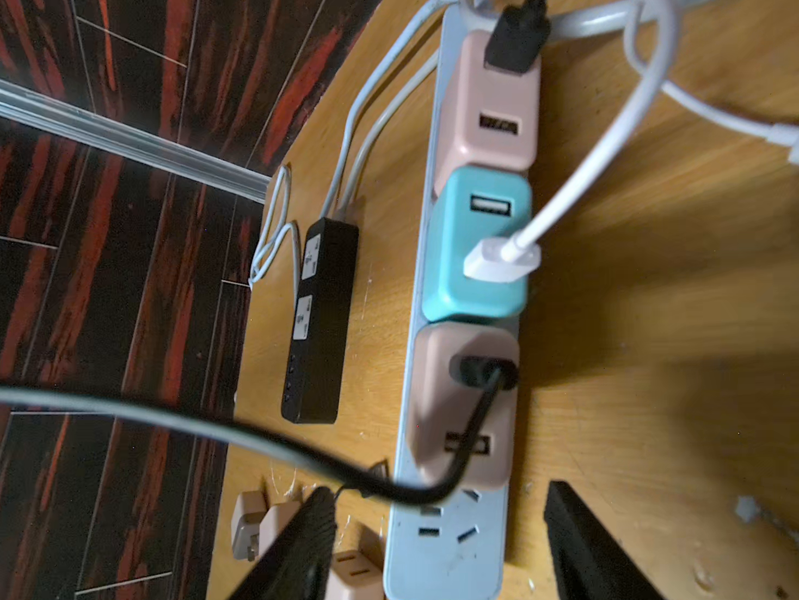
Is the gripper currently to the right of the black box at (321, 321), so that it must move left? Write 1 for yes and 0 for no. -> 1
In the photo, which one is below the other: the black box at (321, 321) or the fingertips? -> the fingertips
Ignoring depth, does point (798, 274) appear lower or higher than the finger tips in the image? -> higher
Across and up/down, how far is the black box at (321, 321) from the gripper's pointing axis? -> left by 89 mm / down by 59 mm
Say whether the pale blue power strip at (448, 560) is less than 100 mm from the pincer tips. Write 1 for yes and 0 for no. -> 1
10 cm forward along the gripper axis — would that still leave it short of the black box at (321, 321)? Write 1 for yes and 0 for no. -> 1
